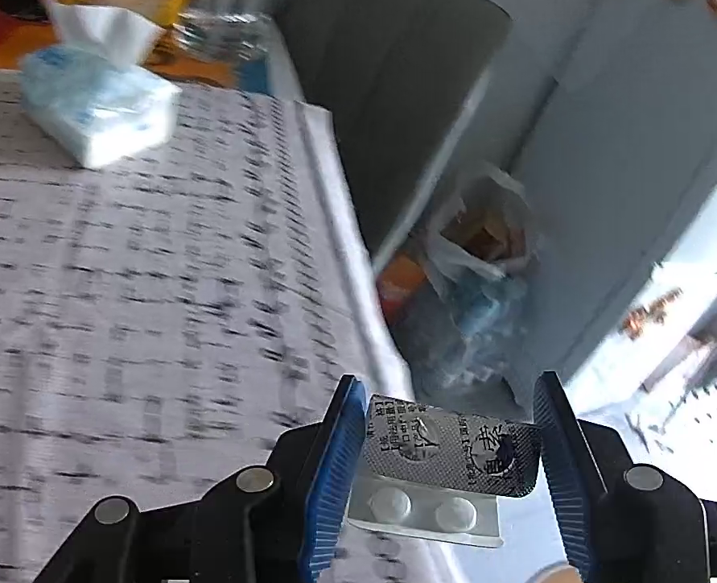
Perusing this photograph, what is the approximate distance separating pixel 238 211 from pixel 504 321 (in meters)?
0.901

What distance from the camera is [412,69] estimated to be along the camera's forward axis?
30.60 inches

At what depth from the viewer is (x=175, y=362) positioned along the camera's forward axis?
252mm

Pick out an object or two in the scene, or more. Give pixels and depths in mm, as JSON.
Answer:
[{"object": "table", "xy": [45, 270], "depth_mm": 261}, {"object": "blister pack", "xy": [447, 456], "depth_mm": 104}]

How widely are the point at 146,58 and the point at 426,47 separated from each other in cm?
46.6

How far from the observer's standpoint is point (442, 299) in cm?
118.5

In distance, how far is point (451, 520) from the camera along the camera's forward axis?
0.098m

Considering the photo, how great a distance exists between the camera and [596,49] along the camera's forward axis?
976 mm

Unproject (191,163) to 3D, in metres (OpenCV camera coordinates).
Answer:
(-0.142, -0.103, 0.387)

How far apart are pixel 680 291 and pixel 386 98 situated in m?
0.810

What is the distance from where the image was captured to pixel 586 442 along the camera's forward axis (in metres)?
0.080

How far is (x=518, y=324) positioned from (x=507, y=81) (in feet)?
1.990

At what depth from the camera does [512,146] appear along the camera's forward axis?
124.0cm

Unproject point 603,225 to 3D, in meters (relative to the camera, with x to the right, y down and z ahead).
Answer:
(0.545, -0.147, 1.008)

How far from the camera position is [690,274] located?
958 millimetres

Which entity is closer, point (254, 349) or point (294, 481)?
point (294, 481)

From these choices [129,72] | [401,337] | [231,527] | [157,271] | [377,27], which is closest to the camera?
[231,527]

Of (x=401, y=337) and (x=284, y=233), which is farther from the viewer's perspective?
(x=401, y=337)
